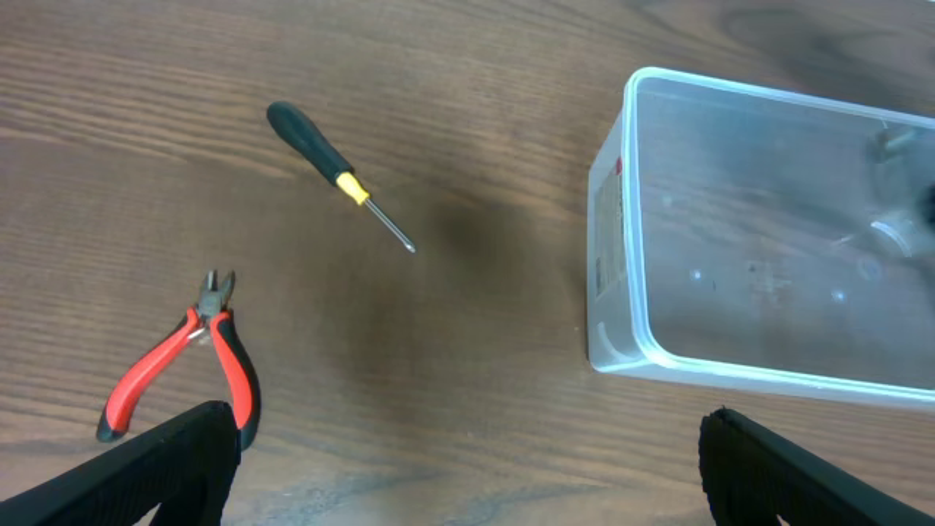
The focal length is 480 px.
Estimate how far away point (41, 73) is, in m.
0.340
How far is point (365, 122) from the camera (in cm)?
36.4
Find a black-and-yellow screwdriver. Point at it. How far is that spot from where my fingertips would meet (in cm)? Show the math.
Where the fingertips would meet: at (466, 431), depth ≈ 9.5 cm
Black-and-yellow screwdriver: at (297, 130), depth ≈ 34.3 cm
Ahead = object depth - fingertip depth = 34.3 - 9.5 = 24.8 cm
Right of the fingertips ≈ -12.5 cm
Down from the fingertips ≈ -13.0 cm
Distance = sqrt(ahead^2 + right^2 + down^2) = sqrt(24.8^2 + (-12.5)^2 + (-13.0)^2) = 30.7 cm
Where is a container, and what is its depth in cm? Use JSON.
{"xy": [761, 218], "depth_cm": 38.1}
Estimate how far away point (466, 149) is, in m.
0.368
